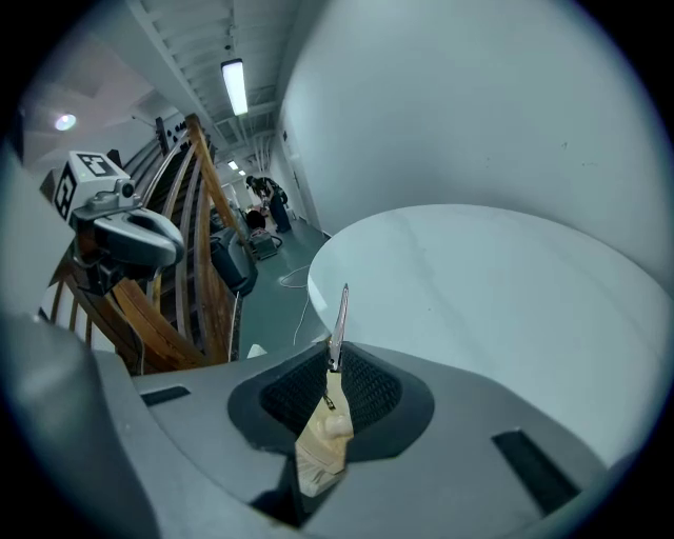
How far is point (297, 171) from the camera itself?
2505 mm

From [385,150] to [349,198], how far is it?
66.3 centimetres

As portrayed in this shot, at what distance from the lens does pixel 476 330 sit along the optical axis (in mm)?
134

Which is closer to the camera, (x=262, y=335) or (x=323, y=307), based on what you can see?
(x=323, y=307)

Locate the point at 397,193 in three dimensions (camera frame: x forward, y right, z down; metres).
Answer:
(0.823, 0.343, -0.420)

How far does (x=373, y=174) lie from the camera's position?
3.060 ft

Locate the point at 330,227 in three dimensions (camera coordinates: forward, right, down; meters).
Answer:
(2.254, -0.100, -0.566)

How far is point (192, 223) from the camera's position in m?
1.205

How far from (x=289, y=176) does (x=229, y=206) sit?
1728 millimetres

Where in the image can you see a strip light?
(233, 83)

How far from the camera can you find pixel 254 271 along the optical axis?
1.966 m

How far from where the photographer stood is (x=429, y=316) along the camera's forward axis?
16.9 centimetres

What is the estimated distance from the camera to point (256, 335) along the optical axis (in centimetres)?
116.7

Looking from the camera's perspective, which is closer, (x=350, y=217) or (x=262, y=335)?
(x=262, y=335)

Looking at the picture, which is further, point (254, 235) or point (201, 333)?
point (254, 235)

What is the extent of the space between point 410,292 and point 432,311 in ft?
0.140

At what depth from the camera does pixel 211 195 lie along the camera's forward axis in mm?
1675

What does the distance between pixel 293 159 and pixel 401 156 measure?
8.115ft

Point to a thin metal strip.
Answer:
[340, 324]
